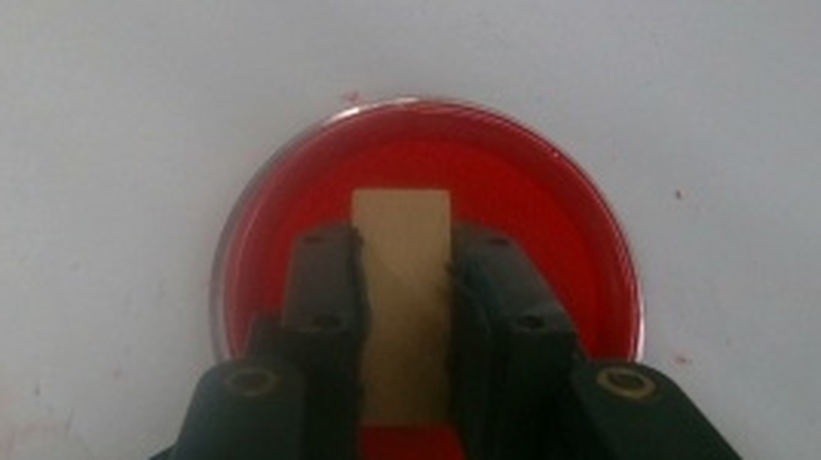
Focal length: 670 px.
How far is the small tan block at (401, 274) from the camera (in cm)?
9.9
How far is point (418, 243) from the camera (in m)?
0.100
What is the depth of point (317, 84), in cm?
14.4
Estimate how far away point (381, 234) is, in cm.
10.1
